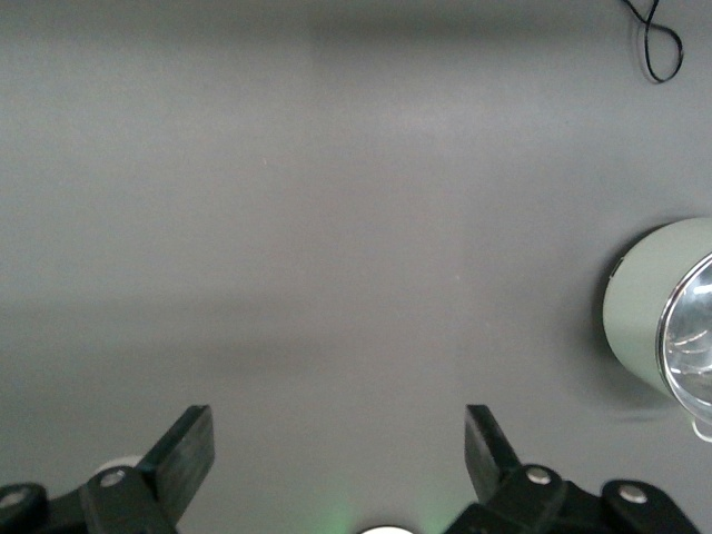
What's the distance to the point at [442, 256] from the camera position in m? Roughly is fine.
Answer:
Roughly 0.61 metres.
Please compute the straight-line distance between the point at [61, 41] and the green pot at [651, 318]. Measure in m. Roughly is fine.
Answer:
~0.82 metres
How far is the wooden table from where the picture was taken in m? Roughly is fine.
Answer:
I don't see a wooden table.
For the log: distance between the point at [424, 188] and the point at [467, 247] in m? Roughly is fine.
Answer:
Best guess: 0.10 metres.
